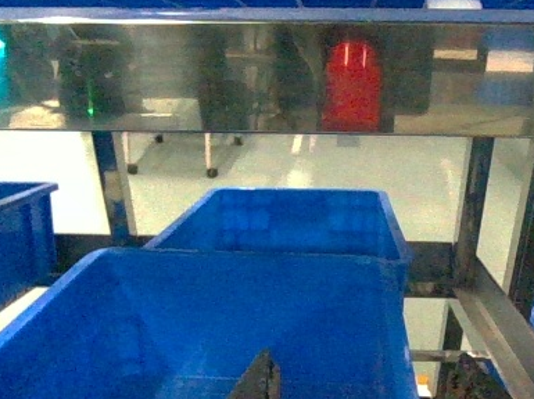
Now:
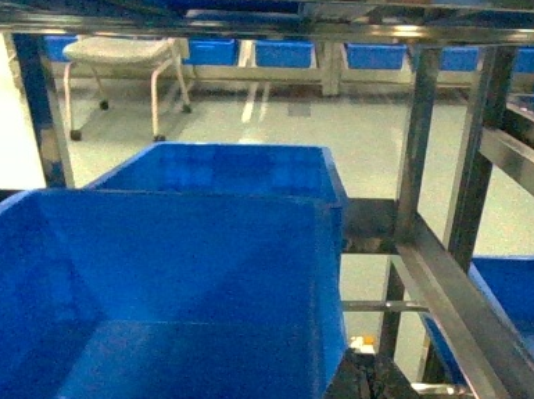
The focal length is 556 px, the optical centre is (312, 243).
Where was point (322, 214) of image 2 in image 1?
[387, 272]
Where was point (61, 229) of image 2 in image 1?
[130, 287]
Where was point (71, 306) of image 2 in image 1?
[138, 362]
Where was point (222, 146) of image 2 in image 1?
[278, 191]
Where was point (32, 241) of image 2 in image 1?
[103, 300]
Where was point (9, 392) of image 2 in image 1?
out of view
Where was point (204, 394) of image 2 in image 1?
out of view
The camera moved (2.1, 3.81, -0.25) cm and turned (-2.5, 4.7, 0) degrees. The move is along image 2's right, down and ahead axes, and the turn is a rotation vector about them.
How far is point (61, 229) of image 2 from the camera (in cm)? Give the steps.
Same point in image 1: (130, 287)
Lens distortion: small
Without the rotation = (130, 287) rotated by (2.5, -4.7, 0) degrees = (79, 264)
Parallax in y = 264 - 229 = 35 px
Pixels from centre = 264 - 243 = 21 px
Depth = (focal length * move down - pixels from centre * move ahead) / parallax = (556 * 3.81 - 21 * (-0.25)) / 35 = (2118.36 - (-5.25)) / 35 = 2123.61 / 35 = 60.7 cm
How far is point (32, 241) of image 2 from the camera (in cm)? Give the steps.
Same point in image 1: (103, 300)
Lens distortion: small
Without the rotation = (103, 300) rotated by (2.5, -4.7, 0) degrees = (50, 277)
Parallax in y = 277 - 241 = 36 px
Pixels from centre = 277 - 243 = 34 px
Depth = (focal length * move down - pixels from centre * move ahead) / parallax = (556 * 3.81 - 34 * (-0.25)) / 36 = (2118.36 - (-8.5)) / 36 = 2126.86 / 36 = 59.1 cm
